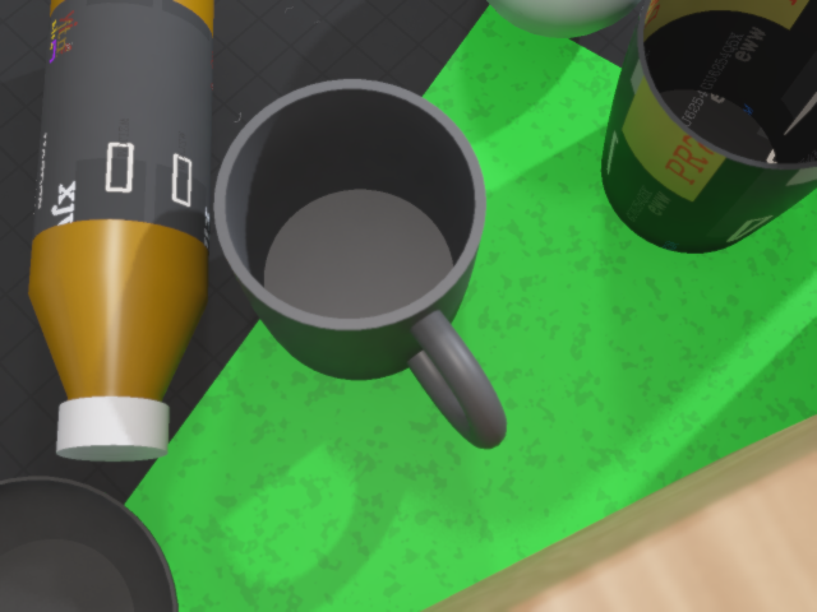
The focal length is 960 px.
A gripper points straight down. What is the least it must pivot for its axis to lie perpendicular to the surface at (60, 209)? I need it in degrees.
26°
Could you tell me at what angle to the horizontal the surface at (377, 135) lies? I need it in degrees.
89°
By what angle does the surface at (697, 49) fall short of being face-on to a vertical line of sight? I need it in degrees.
85°
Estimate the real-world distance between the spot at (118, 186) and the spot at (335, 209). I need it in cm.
7.3 cm
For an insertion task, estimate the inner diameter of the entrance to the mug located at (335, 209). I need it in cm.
6.5 cm
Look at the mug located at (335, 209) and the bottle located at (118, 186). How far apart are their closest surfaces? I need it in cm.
1.0 cm
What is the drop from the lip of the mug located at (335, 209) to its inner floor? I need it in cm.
6.1 cm
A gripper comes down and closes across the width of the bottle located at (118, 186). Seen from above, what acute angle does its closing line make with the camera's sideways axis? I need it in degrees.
5°
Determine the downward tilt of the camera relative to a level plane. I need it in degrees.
73°
